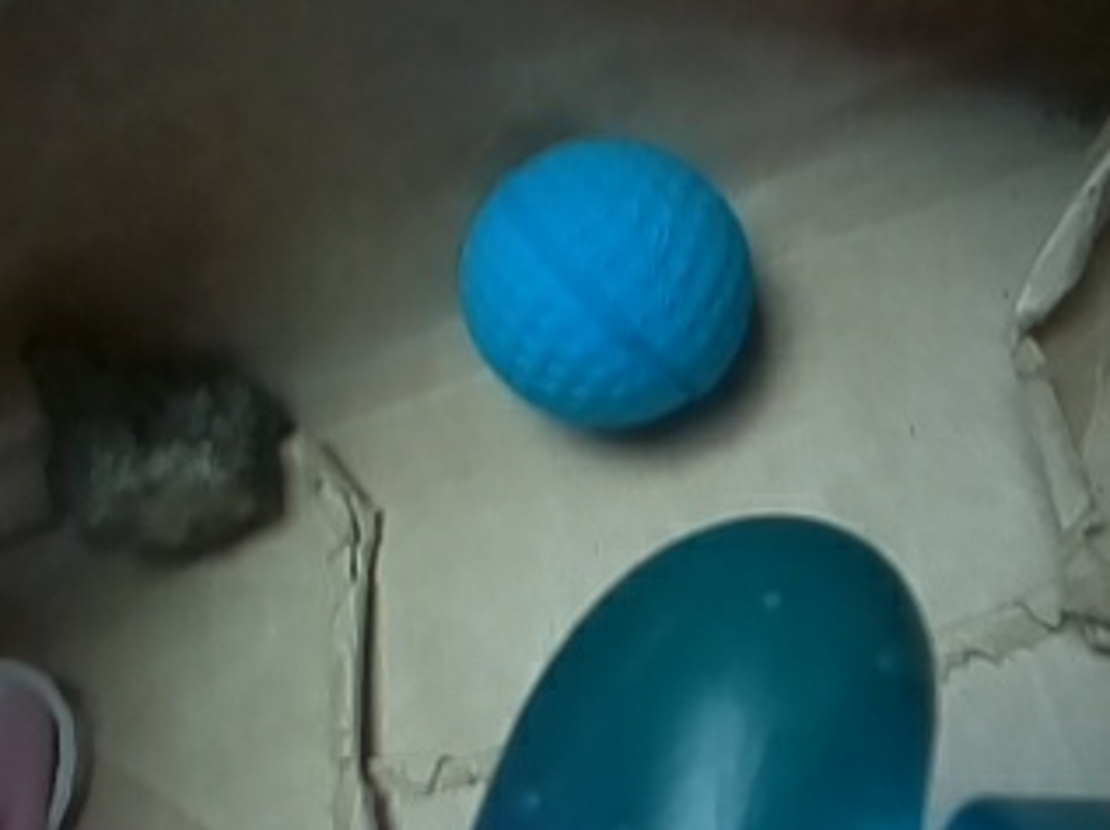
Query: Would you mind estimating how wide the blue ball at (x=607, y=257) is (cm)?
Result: 4.0
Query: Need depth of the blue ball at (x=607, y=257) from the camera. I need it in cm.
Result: 15.0
